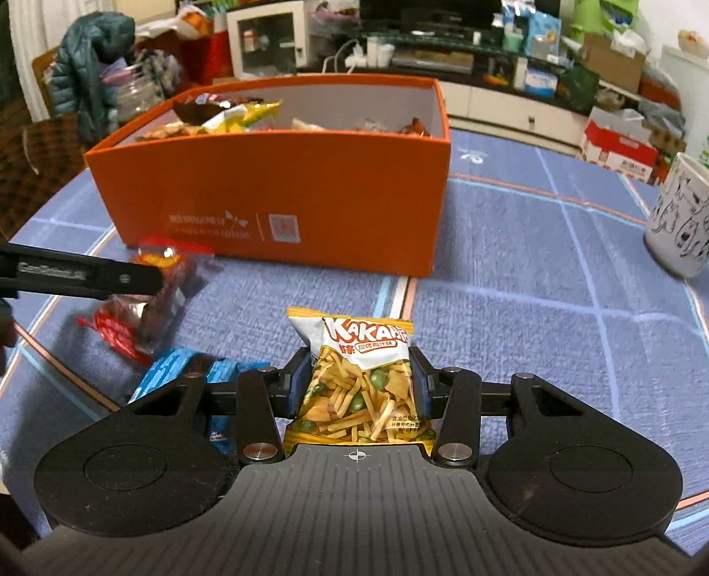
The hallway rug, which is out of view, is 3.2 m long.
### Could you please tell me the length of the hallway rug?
3.2 m

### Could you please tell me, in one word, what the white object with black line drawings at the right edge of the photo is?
Mug

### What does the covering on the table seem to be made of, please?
It seems to be made of woven fabric.

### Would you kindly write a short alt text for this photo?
A black gripper is positioned around a small snack packet on a blue checked tablecloth, with an open orange box of snacks behind it.

### i need the depth for the KAKAH packet seen at (361,386)
(Unit: meters) No need to be exact.
About 0.11 meters

